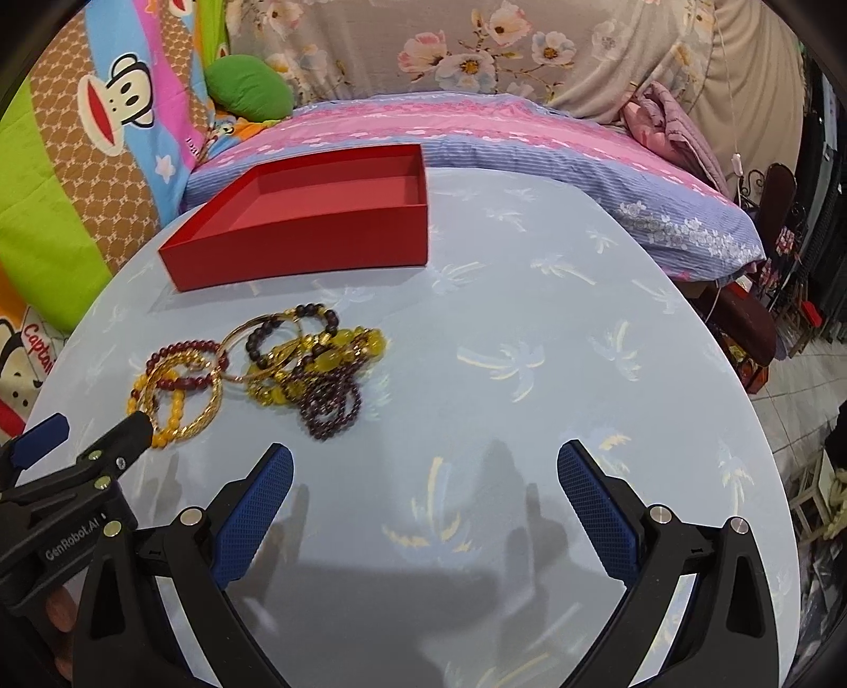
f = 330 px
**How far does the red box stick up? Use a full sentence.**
The red box stands 5.2 cm high.

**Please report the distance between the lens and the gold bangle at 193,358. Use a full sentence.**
The estimated depth of the gold bangle at 193,358 from the camera is 18.4 cm.

